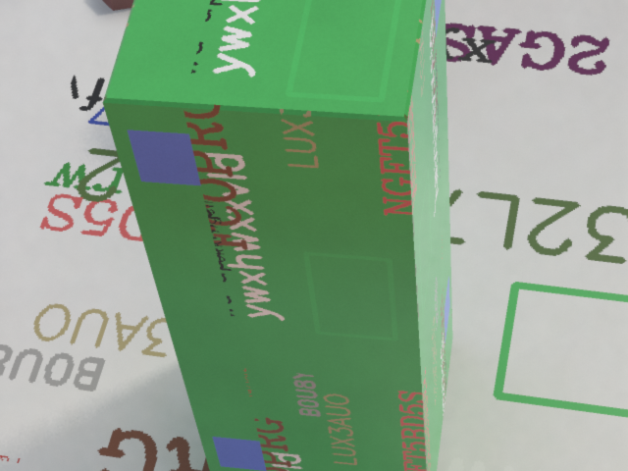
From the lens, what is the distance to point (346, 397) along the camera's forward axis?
0.43 meters

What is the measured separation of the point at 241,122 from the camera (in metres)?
0.34

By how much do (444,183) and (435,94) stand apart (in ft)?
0.19

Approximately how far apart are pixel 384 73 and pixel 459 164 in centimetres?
24.1

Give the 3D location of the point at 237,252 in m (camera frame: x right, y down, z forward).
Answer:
(-0.019, 0.004, 0.386)

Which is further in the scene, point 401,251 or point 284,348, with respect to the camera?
point 284,348

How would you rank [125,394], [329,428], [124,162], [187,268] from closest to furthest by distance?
[124,162]
[187,268]
[329,428]
[125,394]

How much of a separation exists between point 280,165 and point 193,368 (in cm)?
10.0

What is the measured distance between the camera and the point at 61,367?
1.780ft

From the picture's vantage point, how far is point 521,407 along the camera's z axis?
51.8cm

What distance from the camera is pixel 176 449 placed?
519 millimetres

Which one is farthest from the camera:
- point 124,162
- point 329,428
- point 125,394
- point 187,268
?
point 125,394

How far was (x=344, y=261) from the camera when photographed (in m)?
0.38

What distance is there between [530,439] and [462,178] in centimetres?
11.1

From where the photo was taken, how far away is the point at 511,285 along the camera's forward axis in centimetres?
54.7

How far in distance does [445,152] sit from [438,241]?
26mm

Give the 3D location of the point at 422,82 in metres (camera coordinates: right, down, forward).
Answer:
(0.025, -0.035, 0.362)

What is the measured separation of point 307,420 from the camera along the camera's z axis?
44.9 cm

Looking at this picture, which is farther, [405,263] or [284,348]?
[284,348]

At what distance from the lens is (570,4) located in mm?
624

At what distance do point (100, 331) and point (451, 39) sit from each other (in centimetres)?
18.4

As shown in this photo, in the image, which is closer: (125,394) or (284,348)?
(284,348)

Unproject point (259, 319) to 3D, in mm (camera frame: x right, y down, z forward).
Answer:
(-14, 22, 409)
